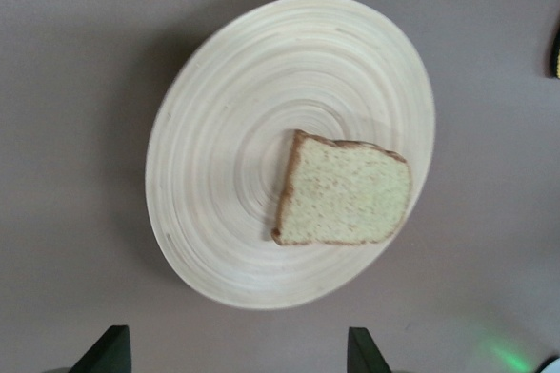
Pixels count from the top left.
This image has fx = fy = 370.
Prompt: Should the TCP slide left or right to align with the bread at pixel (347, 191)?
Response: right

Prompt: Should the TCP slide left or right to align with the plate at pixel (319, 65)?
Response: right

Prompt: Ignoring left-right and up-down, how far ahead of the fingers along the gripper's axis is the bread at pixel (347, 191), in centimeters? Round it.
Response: 23

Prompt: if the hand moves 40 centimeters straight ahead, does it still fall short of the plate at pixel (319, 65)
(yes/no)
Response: No.

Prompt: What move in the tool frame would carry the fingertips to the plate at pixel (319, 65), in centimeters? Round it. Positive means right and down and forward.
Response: 6, -18, 19

